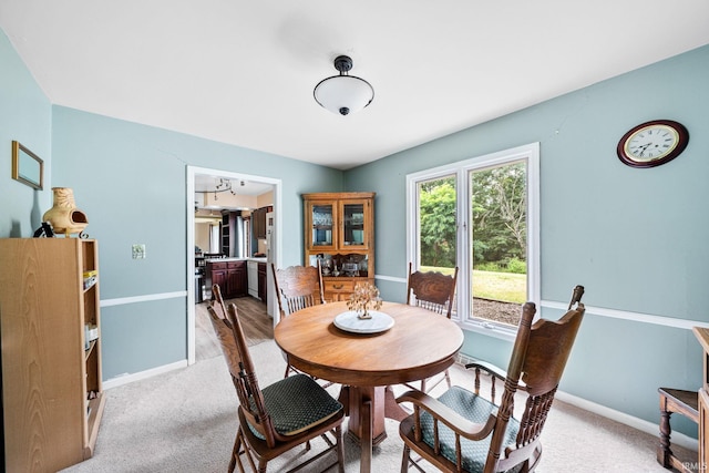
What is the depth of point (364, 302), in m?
1.749
